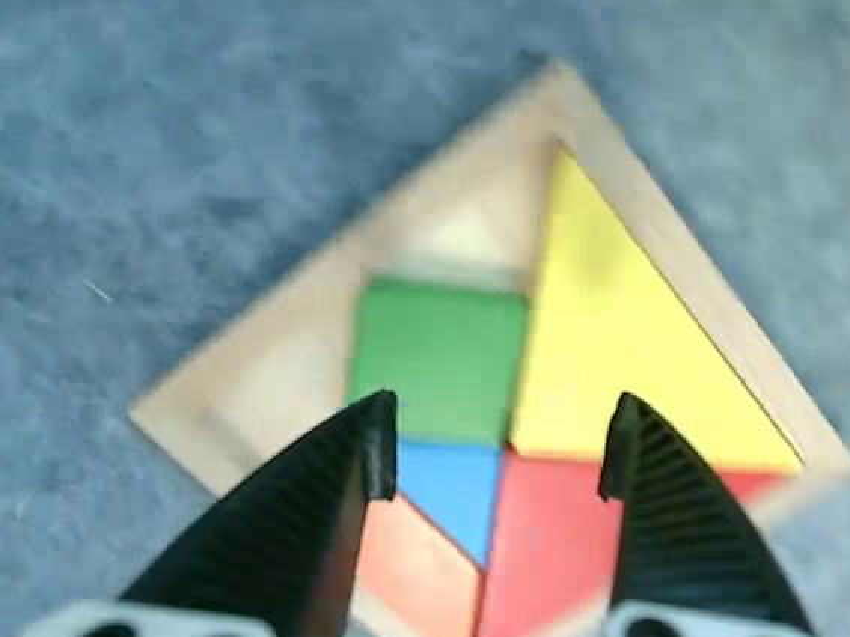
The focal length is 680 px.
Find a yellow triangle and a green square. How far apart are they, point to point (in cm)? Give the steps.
Yellow triangle: at (611, 330), depth ≈ 14.5 cm
Green square: at (440, 345), depth ≈ 14.5 cm
Gap across the image ≈ 3.7 cm
Depth gap = 14.5 − 14.5 = 0.0 cm
Straight-line distance = √(gap across the image² + depth gap²) = √(3.7² + 0.0²) = 3.7 cm
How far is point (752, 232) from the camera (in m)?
0.15
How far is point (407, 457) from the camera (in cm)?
15.4
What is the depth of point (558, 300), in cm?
14.3
